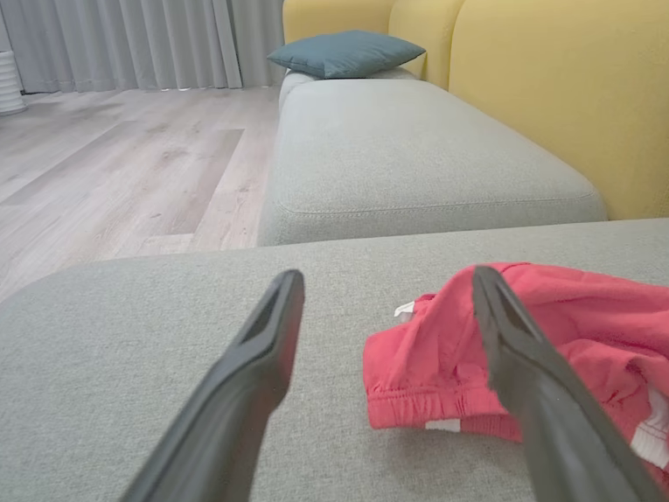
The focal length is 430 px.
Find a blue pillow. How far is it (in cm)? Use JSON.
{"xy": [352, 53], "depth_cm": 162.4}
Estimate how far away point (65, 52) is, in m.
3.21
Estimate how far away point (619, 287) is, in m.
0.21
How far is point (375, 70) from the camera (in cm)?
168.4
